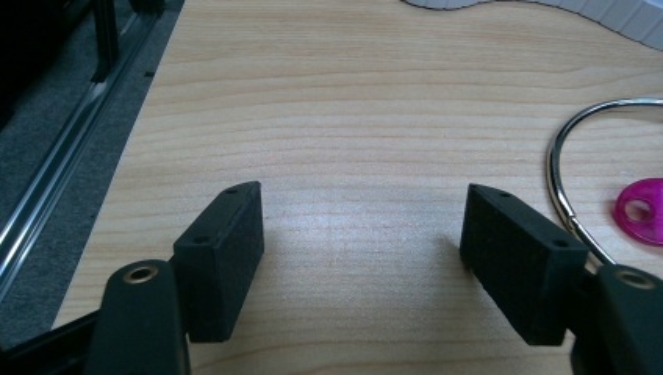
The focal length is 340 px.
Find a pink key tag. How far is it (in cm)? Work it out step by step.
Position in the image: (638, 207)
Opposite edges: (637, 182), (637, 239)
Span in the image = 239 - 182 = 57 px
Real span ≈ 1.9 cm
Depth = focal length × real span / span in the image = 340 × 1.9 / 57 = 11.3 cm
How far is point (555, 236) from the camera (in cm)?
6.6
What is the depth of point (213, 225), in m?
0.07
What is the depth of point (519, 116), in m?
0.14
